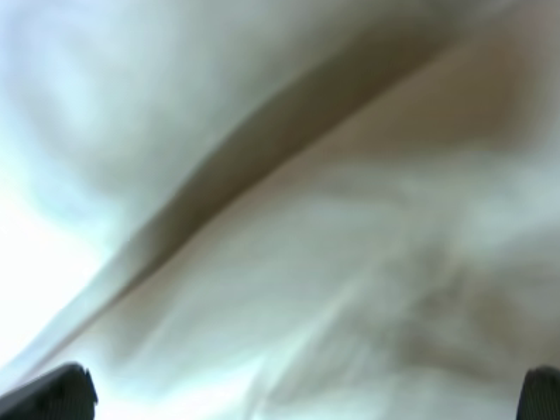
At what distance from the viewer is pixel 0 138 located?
0.526ft

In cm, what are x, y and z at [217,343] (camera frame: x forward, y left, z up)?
(18.0, 2.4, -5.3)

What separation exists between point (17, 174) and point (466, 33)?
153 mm

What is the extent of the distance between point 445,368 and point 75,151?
15.4cm

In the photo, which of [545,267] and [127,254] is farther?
[127,254]

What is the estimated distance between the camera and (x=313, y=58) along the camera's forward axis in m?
0.135

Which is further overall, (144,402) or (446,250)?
(144,402)

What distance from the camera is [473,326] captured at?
6.32 inches

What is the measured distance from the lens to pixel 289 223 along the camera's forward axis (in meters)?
0.156

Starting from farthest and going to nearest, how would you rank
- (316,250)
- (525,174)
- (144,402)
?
1. (144,402)
2. (316,250)
3. (525,174)

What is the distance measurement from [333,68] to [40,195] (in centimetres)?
11.2

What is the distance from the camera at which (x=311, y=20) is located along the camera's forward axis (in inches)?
5.17

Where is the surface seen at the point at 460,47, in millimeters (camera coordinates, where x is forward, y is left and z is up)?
(127, -51, 46)

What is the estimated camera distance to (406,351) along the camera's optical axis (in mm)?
169

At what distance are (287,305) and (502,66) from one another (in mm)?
106

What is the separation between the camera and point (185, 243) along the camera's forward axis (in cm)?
16.5

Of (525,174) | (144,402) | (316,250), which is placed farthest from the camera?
(144,402)

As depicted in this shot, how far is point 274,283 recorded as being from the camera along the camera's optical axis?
166mm

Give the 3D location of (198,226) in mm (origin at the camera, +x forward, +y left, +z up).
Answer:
(162, 28, -6)

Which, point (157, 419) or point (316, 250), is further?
point (157, 419)

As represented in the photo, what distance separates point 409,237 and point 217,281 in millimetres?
71

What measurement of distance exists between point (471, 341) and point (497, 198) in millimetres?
57

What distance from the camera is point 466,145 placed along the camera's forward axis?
13.7cm
